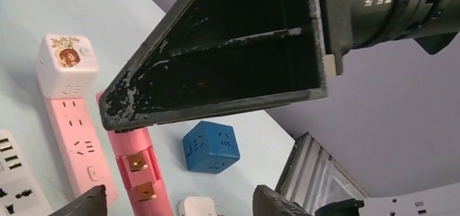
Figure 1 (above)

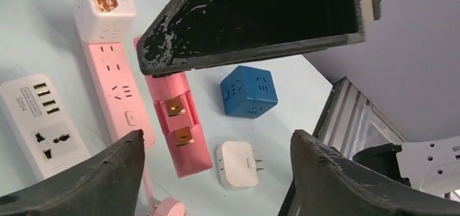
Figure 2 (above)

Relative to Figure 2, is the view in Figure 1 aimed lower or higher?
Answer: Higher.
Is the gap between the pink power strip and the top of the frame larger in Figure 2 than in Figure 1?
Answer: No.
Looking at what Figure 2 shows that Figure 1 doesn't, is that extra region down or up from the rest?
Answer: Down.
